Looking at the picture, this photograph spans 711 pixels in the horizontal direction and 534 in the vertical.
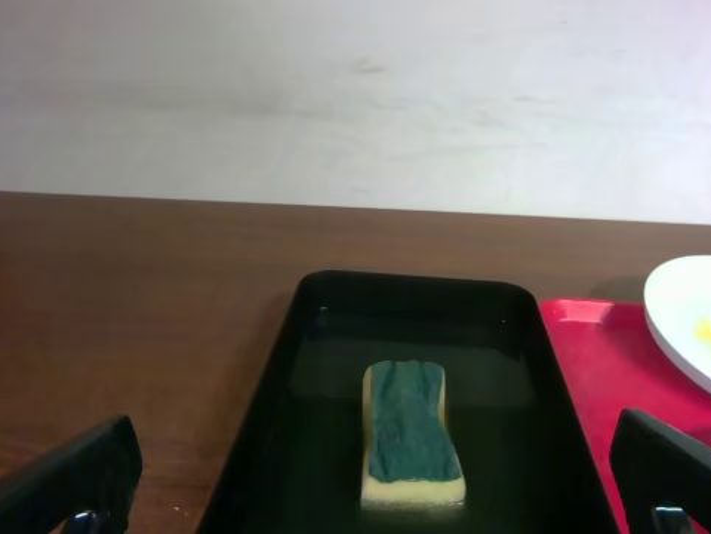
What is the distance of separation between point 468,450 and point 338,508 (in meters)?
0.09

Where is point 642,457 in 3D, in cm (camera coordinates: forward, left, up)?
(8.3, -5.1, -3.4)

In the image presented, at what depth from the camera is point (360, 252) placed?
52.3 cm

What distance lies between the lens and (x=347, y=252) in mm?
523

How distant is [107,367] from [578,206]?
0.55 meters

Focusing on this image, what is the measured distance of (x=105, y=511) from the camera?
86 mm

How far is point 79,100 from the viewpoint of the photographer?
0.61 m

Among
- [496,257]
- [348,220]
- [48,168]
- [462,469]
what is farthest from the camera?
[48,168]

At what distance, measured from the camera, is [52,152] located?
64.8 cm

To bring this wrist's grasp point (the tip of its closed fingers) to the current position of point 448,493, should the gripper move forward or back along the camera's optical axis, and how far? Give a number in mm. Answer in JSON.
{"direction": "forward", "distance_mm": 154}

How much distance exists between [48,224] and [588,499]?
61.2 cm

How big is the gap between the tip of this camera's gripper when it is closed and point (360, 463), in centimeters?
20.6

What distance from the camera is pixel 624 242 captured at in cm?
55.6

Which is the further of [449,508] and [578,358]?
[578,358]

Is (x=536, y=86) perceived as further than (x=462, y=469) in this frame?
Yes

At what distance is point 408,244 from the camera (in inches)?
21.49

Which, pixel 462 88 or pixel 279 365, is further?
pixel 462 88

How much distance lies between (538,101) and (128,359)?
505mm

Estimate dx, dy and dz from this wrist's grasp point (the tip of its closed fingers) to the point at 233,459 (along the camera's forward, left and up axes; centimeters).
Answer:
(14.8, 6.5, -6.2)

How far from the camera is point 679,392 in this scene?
1.113ft

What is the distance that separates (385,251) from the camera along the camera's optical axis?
52.7 centimetres

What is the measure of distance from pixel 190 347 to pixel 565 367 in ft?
0.96

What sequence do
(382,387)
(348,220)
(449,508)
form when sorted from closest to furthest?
(449,508) → (382,387) → (348,220)

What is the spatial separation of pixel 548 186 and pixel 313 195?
0.30 m

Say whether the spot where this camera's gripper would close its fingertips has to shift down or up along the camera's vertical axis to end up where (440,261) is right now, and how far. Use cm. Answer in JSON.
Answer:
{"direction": "up", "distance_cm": 3.9}

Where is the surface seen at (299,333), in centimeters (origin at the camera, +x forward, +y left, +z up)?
(37.7, 4.3, -5.1)

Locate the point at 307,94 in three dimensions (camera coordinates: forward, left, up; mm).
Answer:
(581, 57, 207)
